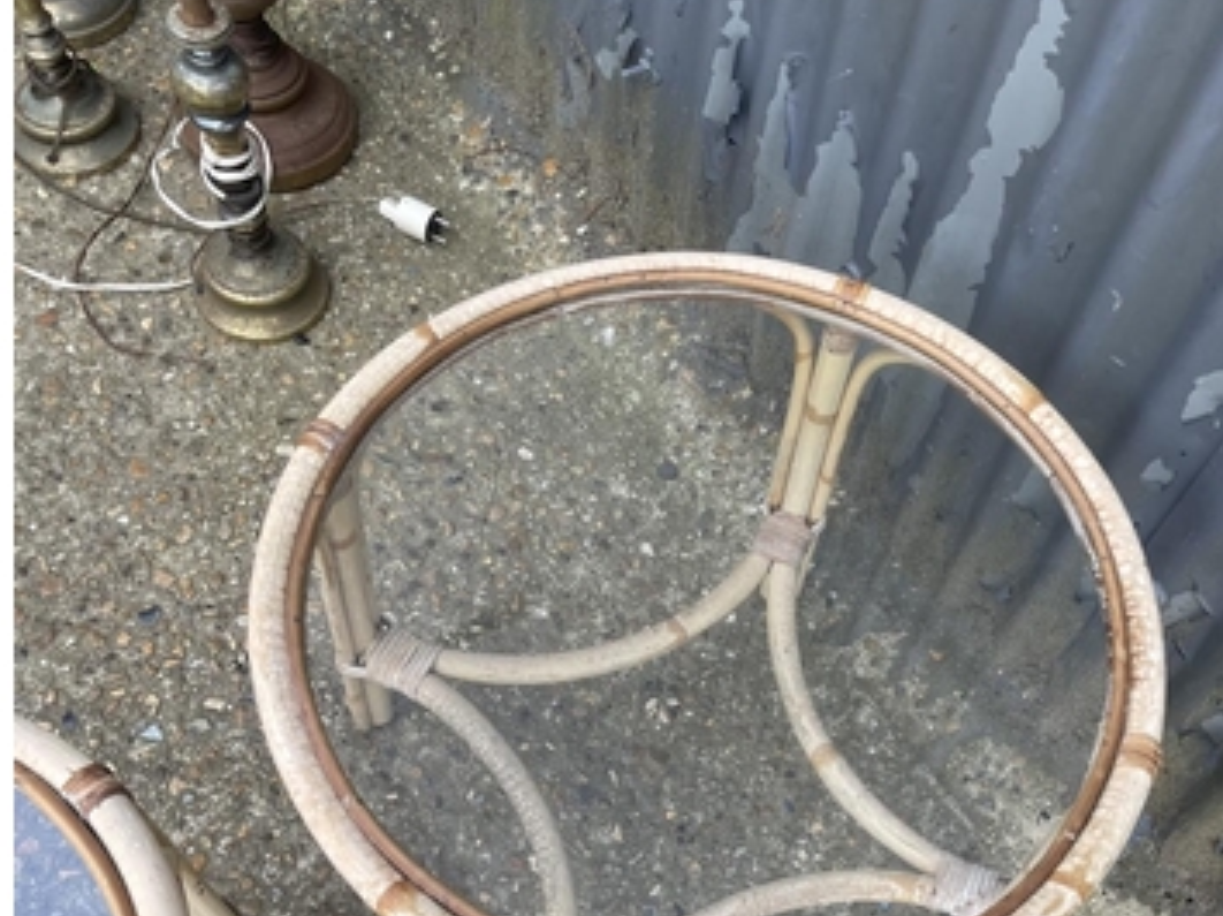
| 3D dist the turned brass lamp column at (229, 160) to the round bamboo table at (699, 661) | 2.1 feet |
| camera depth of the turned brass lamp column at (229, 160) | 6.4 feet |
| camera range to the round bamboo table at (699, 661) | 5.6 feet |
